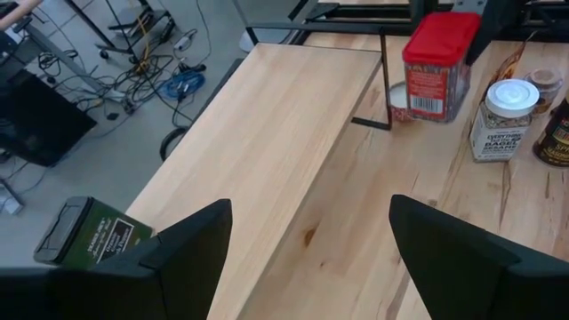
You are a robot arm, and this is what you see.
Can you estimate how long the white-lidded jar at (502,121) is? Report lengths in centimeters. 10.8 centimetres.
Say the depth of the white-lidded jar at (502,121). Report lengths in centimeters. 31.0 centimetres.
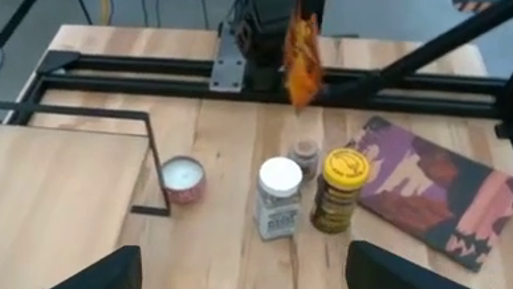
Say the depth of the yellow-lidded spice jar. Report lengths in centimeters. 45.2 centimetres.
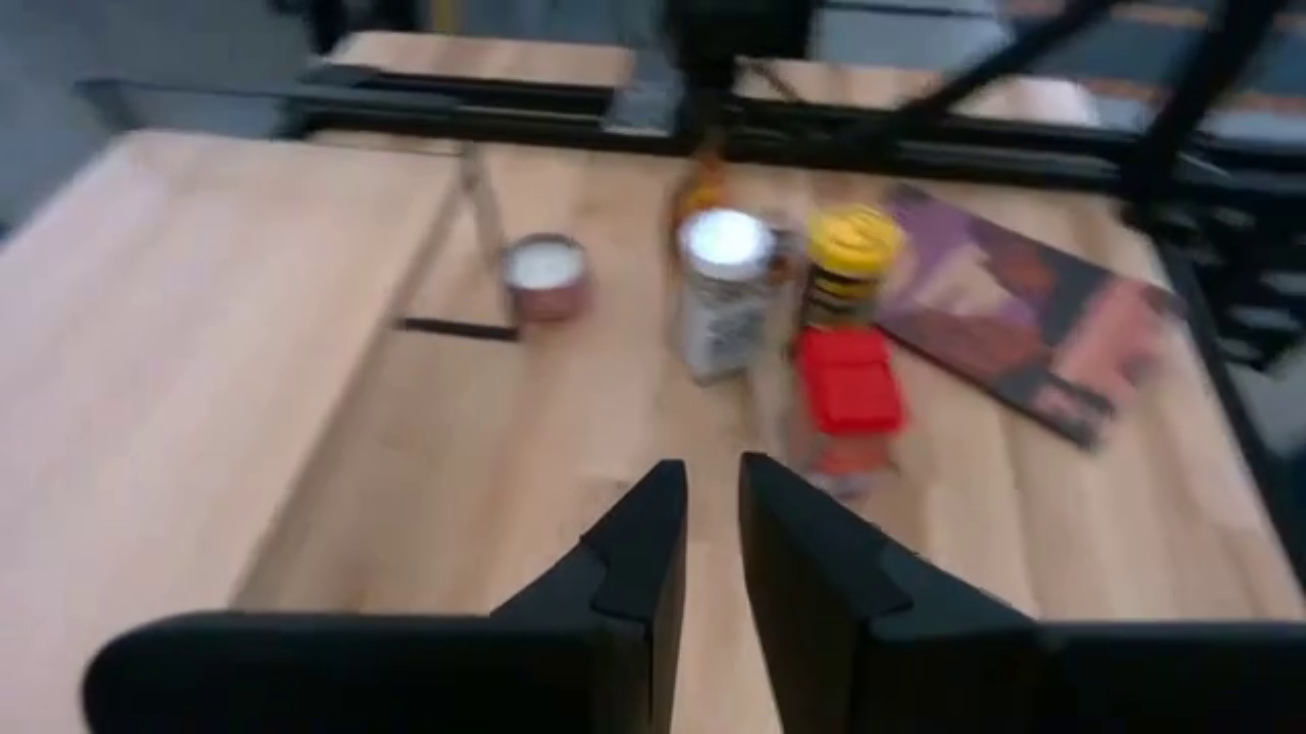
Say the depth of the yellow-topped jar at (854,243). Report lengths in centimeters. 35.7 centimetres.
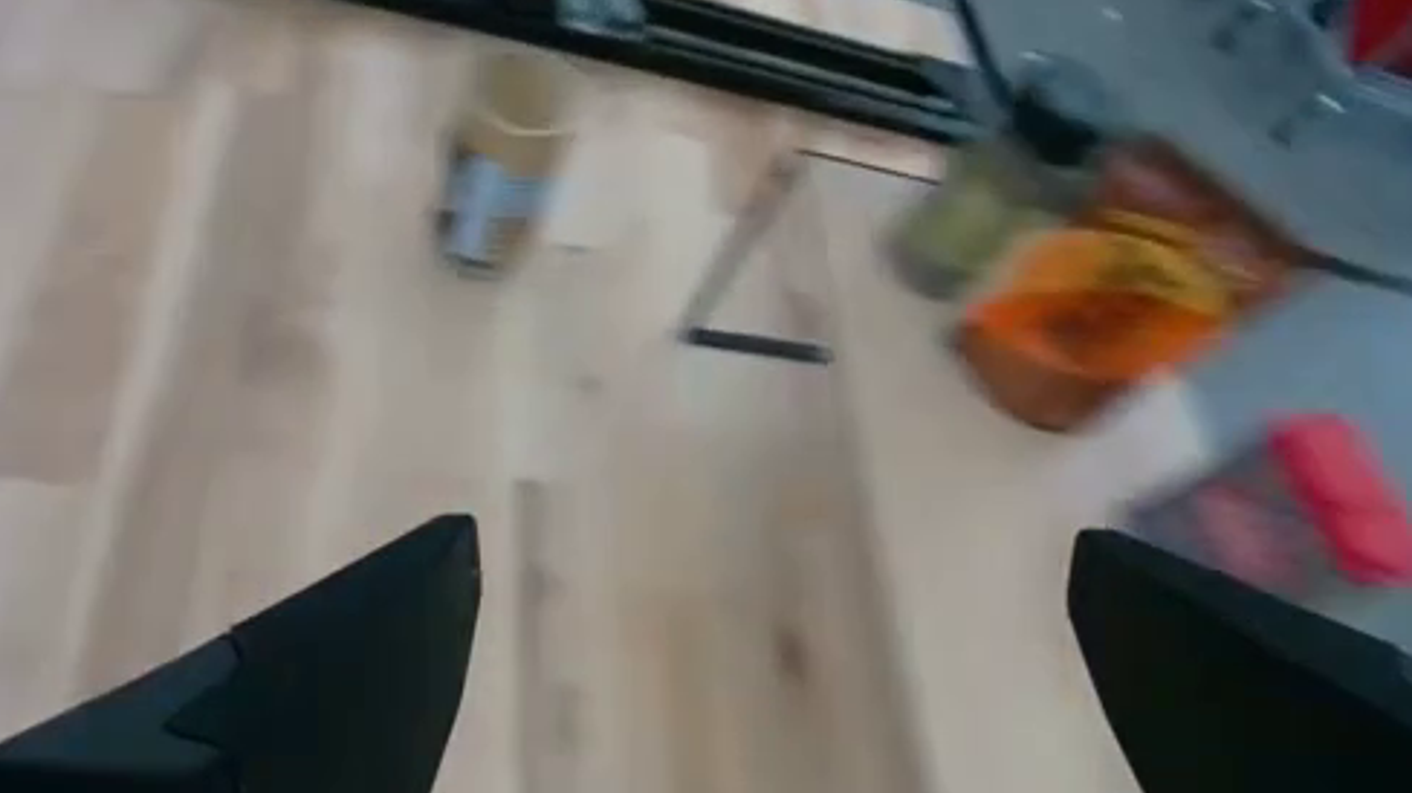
Say the depth of the lid at (1066,111). Report lengths in centimeters. 34.4 centimetres.
